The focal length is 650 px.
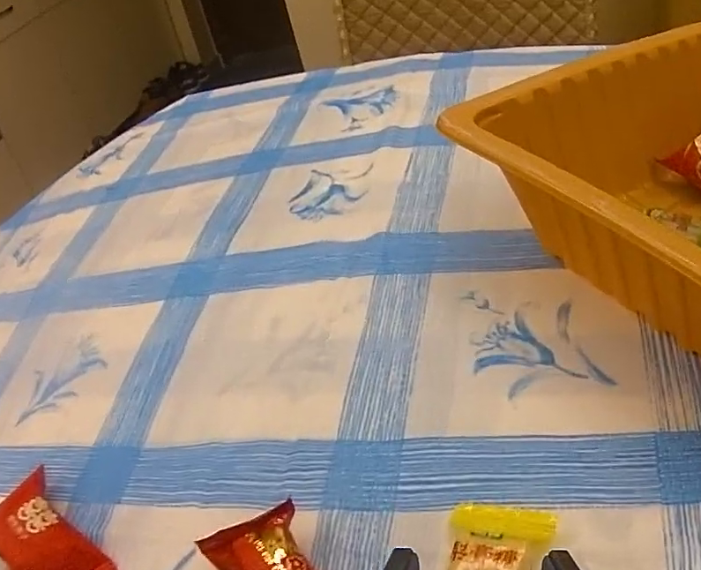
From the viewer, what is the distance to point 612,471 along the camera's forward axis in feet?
0.615

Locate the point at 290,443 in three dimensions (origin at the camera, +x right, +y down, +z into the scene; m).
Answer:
(-0.022, 0.056, 0.233)

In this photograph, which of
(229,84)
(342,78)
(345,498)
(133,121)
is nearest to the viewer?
(345,498)

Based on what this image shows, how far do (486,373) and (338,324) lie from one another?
0.230ft

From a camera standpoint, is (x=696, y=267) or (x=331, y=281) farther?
(x=331, y=281)

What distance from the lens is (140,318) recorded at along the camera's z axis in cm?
32.2

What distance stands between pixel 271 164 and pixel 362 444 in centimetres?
23.5

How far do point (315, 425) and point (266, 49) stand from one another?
316.0cm

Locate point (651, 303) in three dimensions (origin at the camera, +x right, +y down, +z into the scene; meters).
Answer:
(0.105, 0.004, 0.216)

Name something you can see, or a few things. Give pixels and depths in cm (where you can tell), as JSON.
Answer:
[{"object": "table", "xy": [266, 361], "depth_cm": 27.0}, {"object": "orange tray", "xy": [698, 292]}]

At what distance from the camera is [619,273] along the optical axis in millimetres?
222

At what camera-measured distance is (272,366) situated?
0.266m

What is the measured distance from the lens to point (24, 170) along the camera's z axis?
2139mm

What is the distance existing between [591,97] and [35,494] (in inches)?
11.06

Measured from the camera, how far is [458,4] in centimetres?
100.8

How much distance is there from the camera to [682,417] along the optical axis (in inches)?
7.65

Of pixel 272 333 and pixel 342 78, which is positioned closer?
pixel 272 333

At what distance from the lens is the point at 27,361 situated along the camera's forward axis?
32.8 cm
